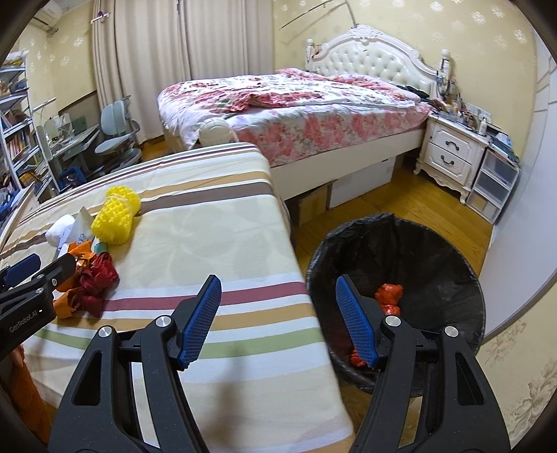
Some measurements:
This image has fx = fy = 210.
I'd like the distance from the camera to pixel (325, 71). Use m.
~2.15 m
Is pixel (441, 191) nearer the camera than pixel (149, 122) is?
yes
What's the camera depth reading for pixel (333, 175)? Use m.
~1.00 m
